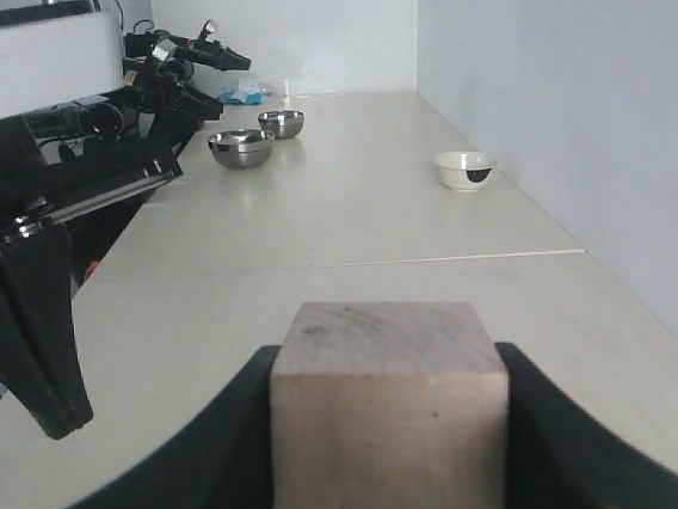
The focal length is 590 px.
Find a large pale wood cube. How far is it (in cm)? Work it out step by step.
Position in the image: (390, 391)
Edge pixels: (272, 418), (506, 418)
Size in the image = 506 − 272 = 234 px
True size ≈ 3.7 cm
Distance = focal length × true size / size in the image = 590 × 3.7 / 234 = 9.3 cm
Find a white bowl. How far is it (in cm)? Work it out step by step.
Position in the image: (462, 170)
Edge pixels: (438, 171), (492, 171)
Size in the image = 492 − 438 = 54 px
True size ≈ 10.3 cm
Distance = focal length × true size / size in the image = 590 × 10.3 / 54 = 112.5 cm
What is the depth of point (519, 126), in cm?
110.9
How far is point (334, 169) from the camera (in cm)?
126.4
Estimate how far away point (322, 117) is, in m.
1.73
